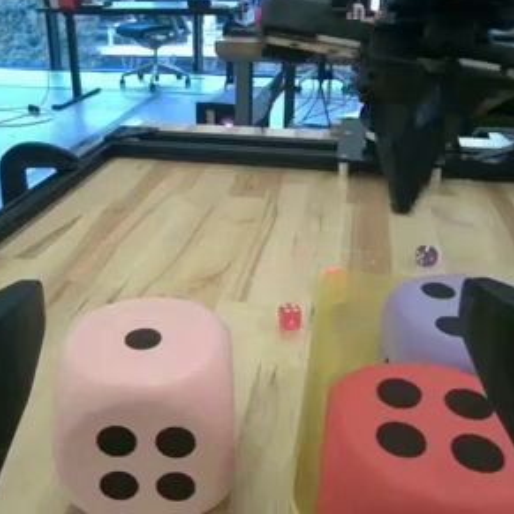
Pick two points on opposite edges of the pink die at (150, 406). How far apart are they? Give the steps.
Real span ≈ 7.9 cm
Endpoints: (55, 406), (234, 406)
Span in the image = 234 - 55 = 179 px
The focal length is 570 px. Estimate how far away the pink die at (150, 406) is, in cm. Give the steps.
Depth = focal length × real span / span in the image = 570 × 7.9 / 179 = 25.2 cm
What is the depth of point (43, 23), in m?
4.83
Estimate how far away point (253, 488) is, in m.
0.29
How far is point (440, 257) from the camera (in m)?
0.51
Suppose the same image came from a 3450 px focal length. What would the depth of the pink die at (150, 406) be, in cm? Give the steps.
Depth = focal length × real span / span in the image = 3450 × 7.9 / 179 = 152.3 cm
